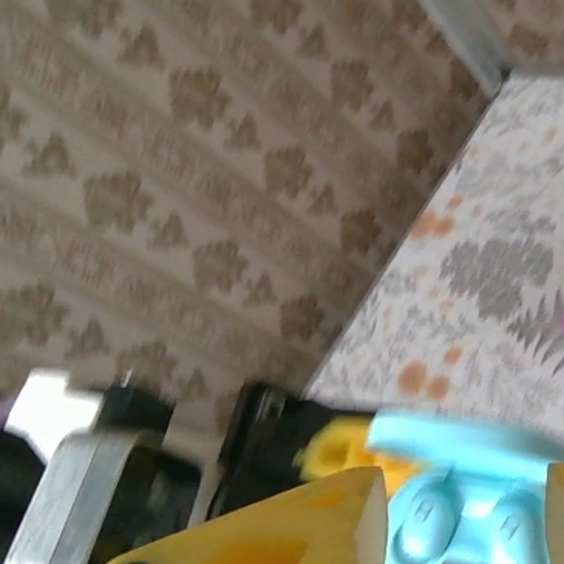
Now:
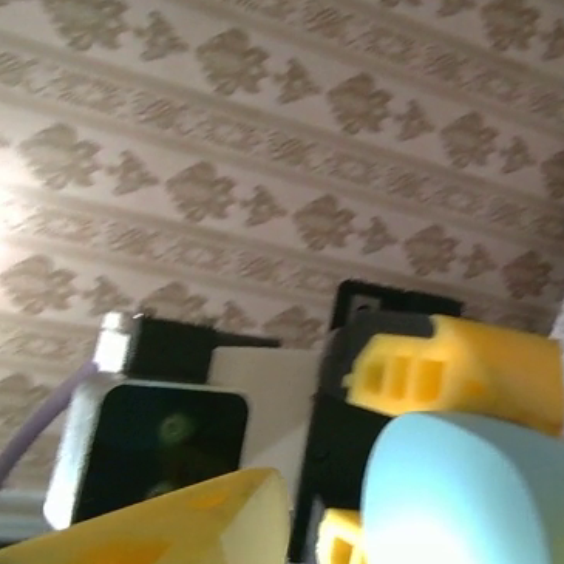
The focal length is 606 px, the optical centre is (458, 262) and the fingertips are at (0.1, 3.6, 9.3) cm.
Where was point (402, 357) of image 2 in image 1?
[346, 438]
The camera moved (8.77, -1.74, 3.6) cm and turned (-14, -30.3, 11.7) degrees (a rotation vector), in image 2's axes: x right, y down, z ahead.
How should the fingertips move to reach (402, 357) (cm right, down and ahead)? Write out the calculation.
Same point in image 1: (346, 438)
Lens distortion: small
With the camera's turn undone = (346, 438) rotated by (14, 30.3, -11.7) degrees = (698, 273)
Shift in x = 698 − 402 = 296 px
Pixels from centre = 698 − 458 = 240 px
Depth = (focal length × move right − pixels from centre × move ahead) ÷ shift = (606 × 8.77 − 240 × 3.6) ÷ 296 = (5314.62 − 864) ÷ 296 = 4450.62 ÷ 296 = 15.0 cm
Right of the camera = (x − centre x) × depth ÷ focal length = (402 − 458) × 15.0 ÷ 606 = -1.4 cm
Down from the camera = (y − centre y) × depth ÷ focal length = (357 − 262) × 15.0 ÷ 606 = 2.4 cm
From the fingertips = (right, down, depth) − fingertips = (-1.4, 2.4, 15.0) − (0.1, 3.6, 9.3) = (-1.5, -1.2, 5.7) cm
Would closing now pinch that exact spot? no
